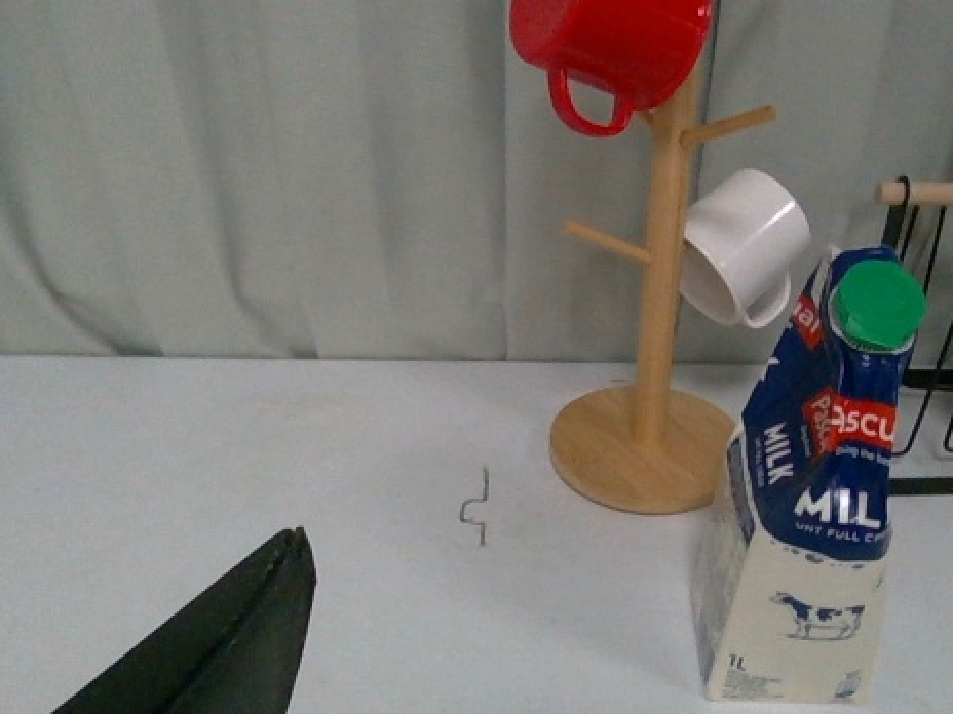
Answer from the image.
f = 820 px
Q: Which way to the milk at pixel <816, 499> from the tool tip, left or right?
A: right
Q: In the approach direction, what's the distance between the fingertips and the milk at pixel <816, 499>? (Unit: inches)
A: 6.0
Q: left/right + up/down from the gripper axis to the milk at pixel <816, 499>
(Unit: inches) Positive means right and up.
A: [3.3, -4.7]
